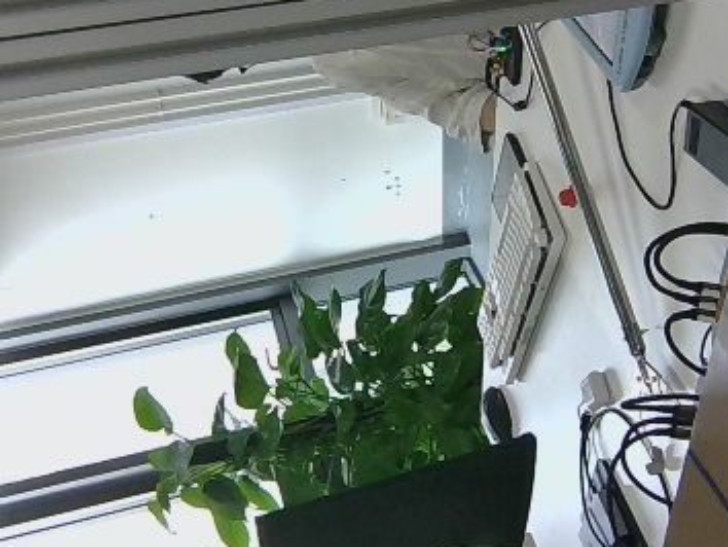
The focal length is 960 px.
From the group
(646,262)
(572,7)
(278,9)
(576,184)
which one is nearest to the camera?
(278,9)

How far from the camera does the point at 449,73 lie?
5.545ft

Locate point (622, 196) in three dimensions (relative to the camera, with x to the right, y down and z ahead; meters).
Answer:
(0.282, -0.084, 1.027)

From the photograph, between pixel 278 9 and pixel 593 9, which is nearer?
pixel 278 9

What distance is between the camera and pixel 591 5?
0.484 meters

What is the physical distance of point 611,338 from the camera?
1.129 metres

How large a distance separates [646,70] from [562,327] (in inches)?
19.27

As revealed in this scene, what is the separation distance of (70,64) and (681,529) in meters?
0.697

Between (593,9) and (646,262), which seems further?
(646,262)

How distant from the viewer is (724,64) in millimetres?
775

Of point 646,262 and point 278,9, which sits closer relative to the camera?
point 278,9

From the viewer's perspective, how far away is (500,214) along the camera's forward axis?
1409mm

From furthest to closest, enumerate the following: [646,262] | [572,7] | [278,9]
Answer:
[646,262], [572,7], [278,9]

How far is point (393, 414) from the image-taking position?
10.212ft

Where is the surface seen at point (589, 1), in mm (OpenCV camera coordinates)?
(116, -141, 483)

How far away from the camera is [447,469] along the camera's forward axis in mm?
1041

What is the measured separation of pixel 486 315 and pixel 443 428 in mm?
1553

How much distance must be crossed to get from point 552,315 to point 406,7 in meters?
0.920

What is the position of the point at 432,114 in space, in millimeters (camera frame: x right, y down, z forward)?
(128, -297, 1764)

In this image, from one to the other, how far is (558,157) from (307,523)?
526 mm

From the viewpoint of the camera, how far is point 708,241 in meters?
0.860

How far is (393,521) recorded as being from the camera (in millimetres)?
1073

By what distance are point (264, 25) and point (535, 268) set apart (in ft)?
2.869
